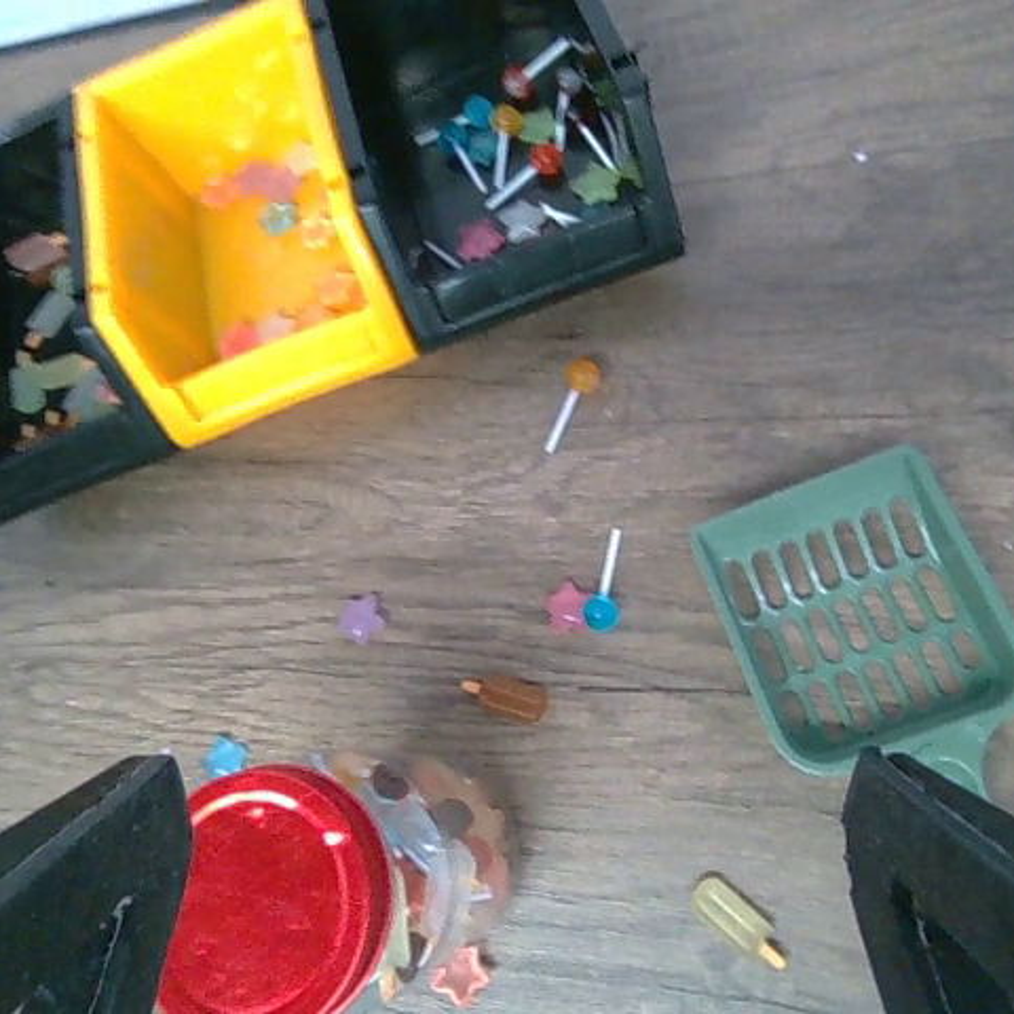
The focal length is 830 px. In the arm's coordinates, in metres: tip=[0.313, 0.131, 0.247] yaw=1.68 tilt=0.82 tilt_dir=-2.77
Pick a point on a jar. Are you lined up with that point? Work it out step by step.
Jar: pixel (343, 875)
Going straight down, the gripper lands at: (676, 806)
Offset right in the image ≈ -0.068 m
Offset up in the image ≈ -0.016 m
Image right, in the arm's axes = (cos(yaw), sin(yaw)) = (cos(1.68), sin(1.68)) = (-0.109, 0.994)
Image up, in the arm's axes = (-sin(yaw), cos(yaw)) = (-0.994, -0.109)
Move = offset right × image right + offset up × image up = -0.068 × (-0.109, 0.994) + (-0.016) × (-0.994, -0.109) = (0.023, -0.066) m
Target = tip + move = (0.313, 0.131) + (0.023, -0.066) = (0.336, 0.065) m
Length of the move = √(0.023² + (-0.066)²) = 0.070 m
Lined up (within 0.02 m)? 0.070 ≥ 0.02, so no
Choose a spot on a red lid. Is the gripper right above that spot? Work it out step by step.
Red lid: pixel (286, 907)
Going straight down, the gripper lands at: (676, 806)
Offset right in the image ≈ -0.082 m
Offset up in the image ≈ -0.023 m
Image right, in the arm's axes = (cos(yaw), sin(yaw)) = (cos(1.68), sin(1.68)) = (-0.109, 0.994)
Image up, in the arm's axes = (-sin(yaw), cos(yaw)) = (-0.994, -0.109)
Move = offset right × image right + offset up × image up = -0.082 × (-0.109, 0.994) + (-0.023) × (-0.994, -0.109) = (0.032, -0.079) m
Target = tip + move = (0.313, 0.131) + (0.032, -0.079) = (0.345, 0.052) m
Length of the move = √(0.032² + (-0.079)²) = 0.085 m
Lined up (within 0.02 m)? 0.085 ≥ 0.02, so no
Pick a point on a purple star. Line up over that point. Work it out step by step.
Purple star: pixel (362, 622)
Going straight down, the gripper lands at: (676, 806)
Offset right in the image ≈ -0.129 m
Offset up in the image ≈ 0.074 m
Image right, in the arm's axes = (cos(yaw), sin(yaw)) = (cos(1.68), sin(1.68)) = (-0.109, 0.994)
Image up, in the arm's axes = (-sin(yaw), cos(yaw)) = (-0.994, -0.109)
Move = offset right × image right + offset up × image up = -0.129 × (-0.109, 0.994) + 0.074 × (-0.994, -0.109) = (-0.059, -0.136) m
Target = tip + move = (0.313, 0.131) + (-0.059, -0.136) = (0.254, -0.005) m
Length of the move = √((-0.059)² + (-0.136)²) = 0.148 m
Lined up already (within 0.02 m)? 0.148 ≥ 0.02, so no
